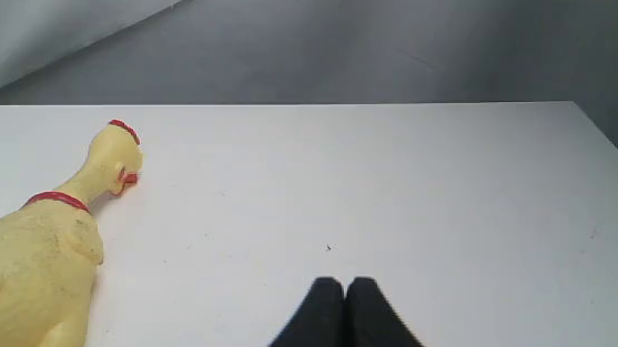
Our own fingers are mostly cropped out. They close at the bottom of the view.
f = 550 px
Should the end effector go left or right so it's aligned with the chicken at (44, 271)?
Left.
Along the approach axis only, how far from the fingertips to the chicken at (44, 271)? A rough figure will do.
0.19 m.
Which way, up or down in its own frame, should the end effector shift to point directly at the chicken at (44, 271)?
Down.
